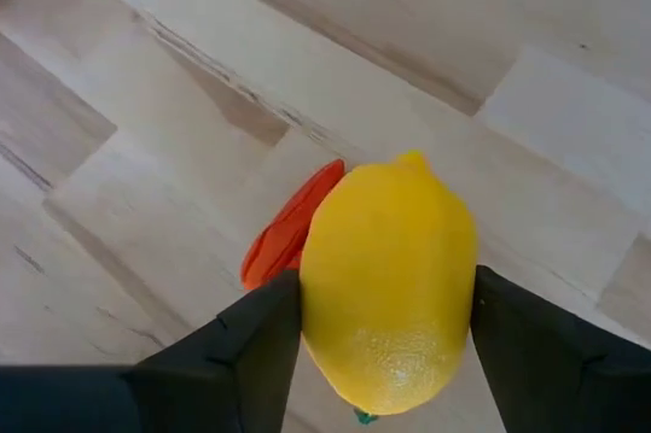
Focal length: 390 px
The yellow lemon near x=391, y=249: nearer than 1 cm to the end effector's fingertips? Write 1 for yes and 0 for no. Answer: 0
